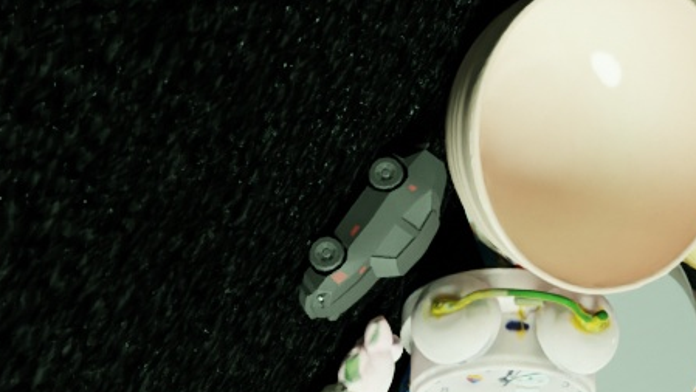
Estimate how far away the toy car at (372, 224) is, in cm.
63.4
